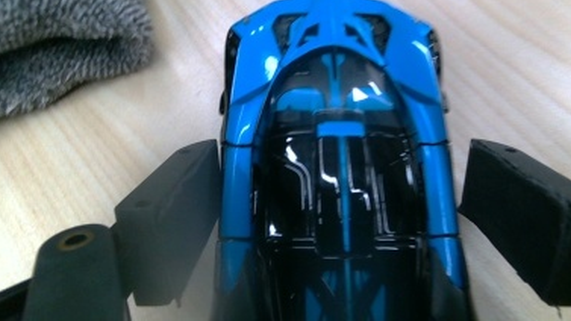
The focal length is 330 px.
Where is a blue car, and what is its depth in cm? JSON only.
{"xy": [341, 249], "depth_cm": 6.4}
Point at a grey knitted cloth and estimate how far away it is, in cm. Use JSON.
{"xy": [71, 21], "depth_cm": 10.0}
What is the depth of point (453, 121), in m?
0.120
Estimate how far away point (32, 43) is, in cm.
11.4
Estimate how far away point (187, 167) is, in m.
0.074
